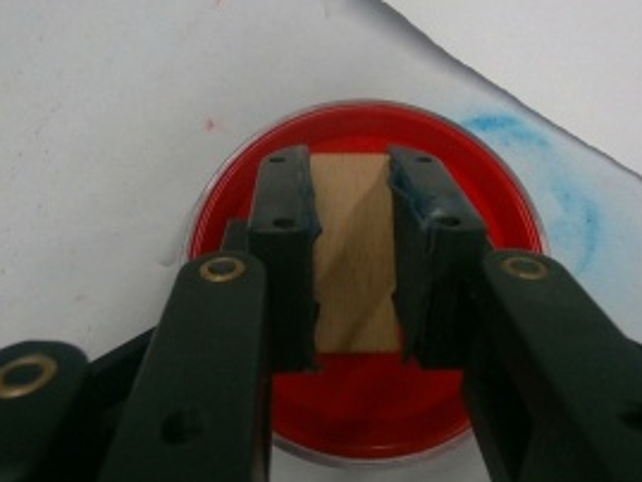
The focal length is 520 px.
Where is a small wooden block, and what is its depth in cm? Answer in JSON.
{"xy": [352, 249], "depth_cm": 9.8}
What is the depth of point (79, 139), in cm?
13.2
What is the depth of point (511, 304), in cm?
7.0
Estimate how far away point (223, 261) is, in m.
0.078
